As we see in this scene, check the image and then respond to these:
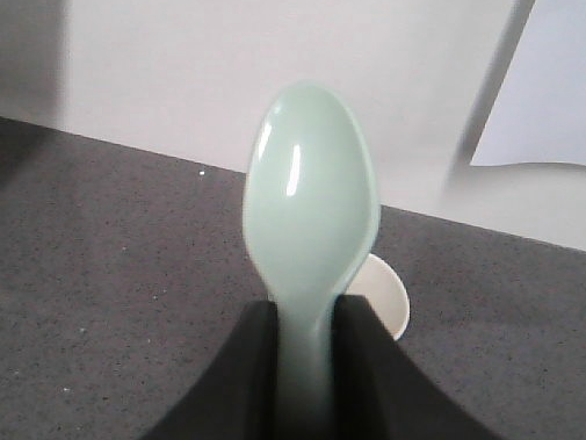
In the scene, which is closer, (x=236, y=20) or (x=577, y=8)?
(x=577, y=8)

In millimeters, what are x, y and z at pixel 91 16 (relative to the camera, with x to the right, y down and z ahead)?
(-208, -209, 589)

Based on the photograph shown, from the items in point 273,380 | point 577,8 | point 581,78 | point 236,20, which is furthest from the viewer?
point 236,20

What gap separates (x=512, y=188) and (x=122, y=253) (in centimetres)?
42.0

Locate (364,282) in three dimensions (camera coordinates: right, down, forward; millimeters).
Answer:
(48, 42, 387)

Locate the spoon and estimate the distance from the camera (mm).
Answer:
[309, 208], 128 mm

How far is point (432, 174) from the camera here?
0.642 metres

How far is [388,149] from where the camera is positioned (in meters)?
0.631

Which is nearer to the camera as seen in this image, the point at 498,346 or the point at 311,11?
the point at 498,346

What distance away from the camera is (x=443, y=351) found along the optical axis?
0.490 meters

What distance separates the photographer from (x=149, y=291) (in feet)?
1.668

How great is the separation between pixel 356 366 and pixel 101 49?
23.54 inches

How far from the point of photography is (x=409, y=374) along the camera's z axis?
88 mm

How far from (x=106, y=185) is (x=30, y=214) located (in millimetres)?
80

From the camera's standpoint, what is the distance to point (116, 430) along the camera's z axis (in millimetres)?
408

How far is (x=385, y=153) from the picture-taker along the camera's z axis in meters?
0.635

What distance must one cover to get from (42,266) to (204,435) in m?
0.494

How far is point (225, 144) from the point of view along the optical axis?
0.663m
